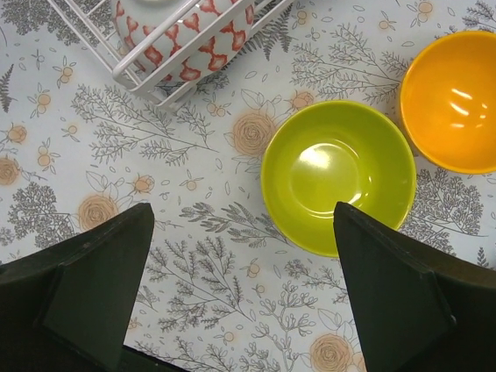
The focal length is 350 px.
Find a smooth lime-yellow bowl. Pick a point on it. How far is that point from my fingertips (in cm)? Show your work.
Where the fingertips would meet: at (242, 210), depth ≈ 14.9 cm
Smooth lime-yellow bowl: at (337, 151), depth ≈ 29.1 cm
Ahead = object depth − fingertip depth = 29.1 − 14.9 = 14.2 cm
Right of the fingertips ≈ 7.9 cm
Down from the fingertips ≈ -3.2 cm
Total distance = √(ahead² + right² + down²) = √(14.2² + 7.9² + (-3.2)²) = 16.6 cm
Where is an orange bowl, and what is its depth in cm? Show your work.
Location: (462, 96)
Edges: (462, 32), (462, 172)
Apparent span = 172 − 32 = 140 px
Real span ≈ 10.9 cm
Depth = focal length × real span / apparent span = 350 × 10.9 / 140 = 27.2 cm
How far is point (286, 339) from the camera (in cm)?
32.3
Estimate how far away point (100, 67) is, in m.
0.34
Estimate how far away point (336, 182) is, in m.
0.29
